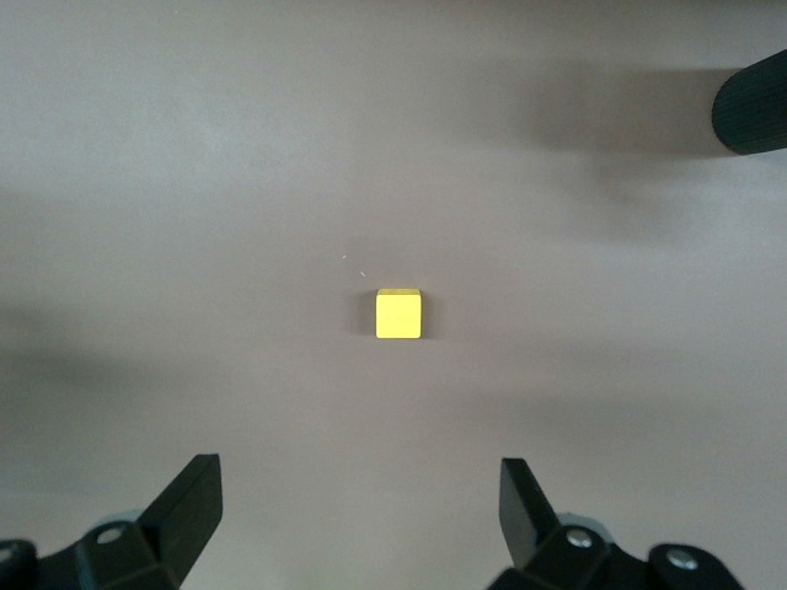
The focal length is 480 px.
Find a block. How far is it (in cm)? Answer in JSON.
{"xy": [399, 316], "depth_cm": 52.6}
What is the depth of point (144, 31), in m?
0.535
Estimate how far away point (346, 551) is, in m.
0.638
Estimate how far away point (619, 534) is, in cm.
62.8
